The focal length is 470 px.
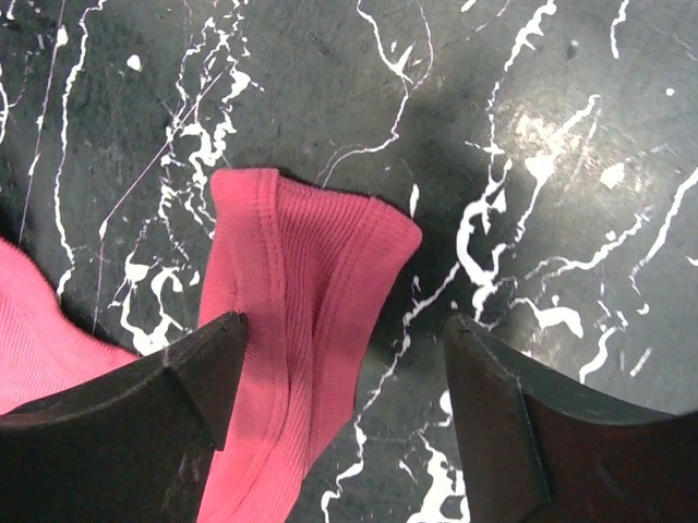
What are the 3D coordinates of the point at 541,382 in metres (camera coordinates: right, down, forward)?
(0.035, 0.022, 0.085)

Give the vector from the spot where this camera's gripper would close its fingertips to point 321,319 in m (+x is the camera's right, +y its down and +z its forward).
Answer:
(-0.007, 0.000, 0.007)

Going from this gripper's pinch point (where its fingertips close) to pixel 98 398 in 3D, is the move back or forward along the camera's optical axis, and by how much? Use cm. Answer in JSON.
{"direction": "back", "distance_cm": 6.9}

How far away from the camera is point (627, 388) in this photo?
0.506 ft

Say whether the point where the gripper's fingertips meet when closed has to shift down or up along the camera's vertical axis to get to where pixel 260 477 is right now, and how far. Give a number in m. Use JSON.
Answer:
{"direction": "down", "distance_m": 0.062}

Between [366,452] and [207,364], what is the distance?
96mm

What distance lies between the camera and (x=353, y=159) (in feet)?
0.498

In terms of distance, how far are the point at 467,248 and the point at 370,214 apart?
1.33 inches

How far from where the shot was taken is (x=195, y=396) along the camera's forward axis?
4.11 inches

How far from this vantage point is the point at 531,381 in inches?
3.36

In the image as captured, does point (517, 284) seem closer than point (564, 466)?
No

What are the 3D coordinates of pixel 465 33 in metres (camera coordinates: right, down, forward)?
(0.033, -0.066, 0.135)

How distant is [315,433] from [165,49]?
140 millimetres

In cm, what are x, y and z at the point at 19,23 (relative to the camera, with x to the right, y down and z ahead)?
(-11.1, -8.0, 16.2)

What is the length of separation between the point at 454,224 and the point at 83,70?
0.135 metres

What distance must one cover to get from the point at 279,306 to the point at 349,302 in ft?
0.074

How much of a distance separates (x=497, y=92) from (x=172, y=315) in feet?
0.459

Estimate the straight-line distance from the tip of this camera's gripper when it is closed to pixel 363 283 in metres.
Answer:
0.014

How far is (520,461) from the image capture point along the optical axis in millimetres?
76

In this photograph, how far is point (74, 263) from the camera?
0.186 m

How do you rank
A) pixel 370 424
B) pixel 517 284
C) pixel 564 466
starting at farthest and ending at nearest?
pixel 370 424
pixel 517 284
pixel 564 466

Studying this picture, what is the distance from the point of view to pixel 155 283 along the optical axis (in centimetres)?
18.1

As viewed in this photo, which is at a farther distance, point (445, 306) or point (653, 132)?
point (445, 306)

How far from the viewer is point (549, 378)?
0.288 feet

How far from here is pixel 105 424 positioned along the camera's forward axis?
0.069m

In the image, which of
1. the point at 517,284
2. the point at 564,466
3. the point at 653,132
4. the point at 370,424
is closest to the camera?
the point at 564,466
